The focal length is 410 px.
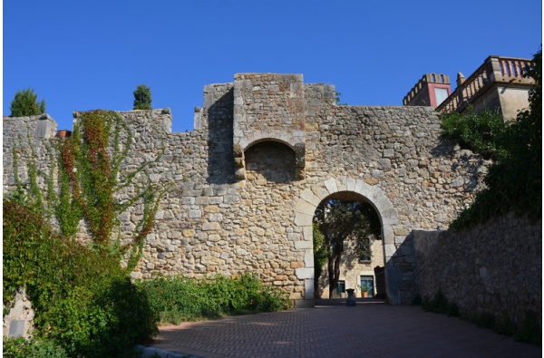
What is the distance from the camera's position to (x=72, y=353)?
16.7 feet

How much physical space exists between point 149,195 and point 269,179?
3.18 meters

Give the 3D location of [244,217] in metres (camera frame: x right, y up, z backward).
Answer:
(-0.70, -0.97, -10.50)

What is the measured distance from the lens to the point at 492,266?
5711 millimetres

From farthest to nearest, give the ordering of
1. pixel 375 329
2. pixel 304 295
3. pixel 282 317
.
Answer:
1. pixel 304 295
2. pixel 282 317
3. pixel 375 329

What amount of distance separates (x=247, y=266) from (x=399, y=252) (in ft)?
12.4

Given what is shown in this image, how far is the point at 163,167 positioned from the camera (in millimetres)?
11016

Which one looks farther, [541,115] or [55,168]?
[55,168]

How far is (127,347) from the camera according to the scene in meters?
5.20

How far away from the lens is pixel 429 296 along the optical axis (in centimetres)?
905

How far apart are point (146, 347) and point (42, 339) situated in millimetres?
1339

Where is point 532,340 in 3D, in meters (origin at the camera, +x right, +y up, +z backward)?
(2.84, -1.76, -4.49)

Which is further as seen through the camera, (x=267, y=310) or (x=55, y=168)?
(x=55, y=168)

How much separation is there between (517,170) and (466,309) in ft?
9.63

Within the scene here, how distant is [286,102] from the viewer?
35.4ft

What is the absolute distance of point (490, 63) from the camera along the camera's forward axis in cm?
1108

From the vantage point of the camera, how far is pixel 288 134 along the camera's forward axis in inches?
414

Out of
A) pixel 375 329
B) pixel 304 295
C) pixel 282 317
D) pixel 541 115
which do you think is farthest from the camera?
pixel 304 295

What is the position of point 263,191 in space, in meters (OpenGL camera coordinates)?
(-0.22, -0.33, -10.68)

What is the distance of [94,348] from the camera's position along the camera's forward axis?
5.09 meters

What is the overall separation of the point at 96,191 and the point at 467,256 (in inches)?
343

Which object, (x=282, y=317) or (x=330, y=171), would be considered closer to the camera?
(x=282, y=317)

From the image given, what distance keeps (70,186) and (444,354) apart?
973 cm
